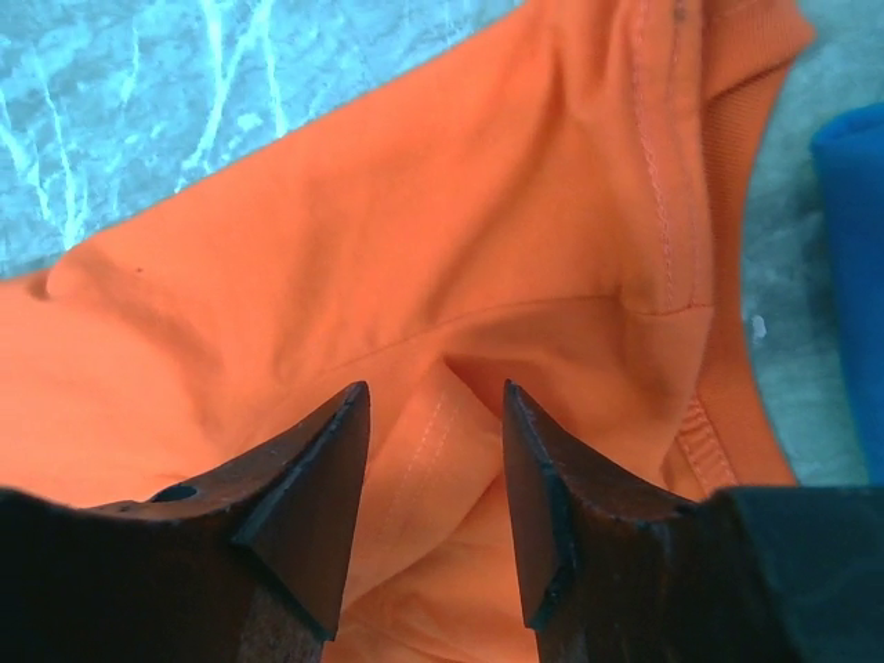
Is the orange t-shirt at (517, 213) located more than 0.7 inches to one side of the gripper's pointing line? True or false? true
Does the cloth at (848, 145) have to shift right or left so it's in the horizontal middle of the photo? left
